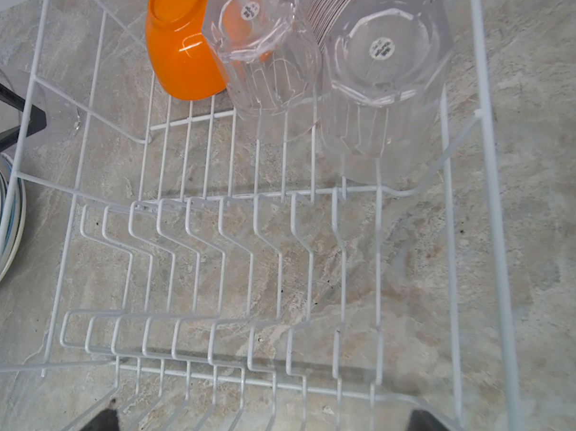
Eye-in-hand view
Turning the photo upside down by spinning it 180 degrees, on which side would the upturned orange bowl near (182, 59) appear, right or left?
right
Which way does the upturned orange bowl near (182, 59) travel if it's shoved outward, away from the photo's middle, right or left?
left
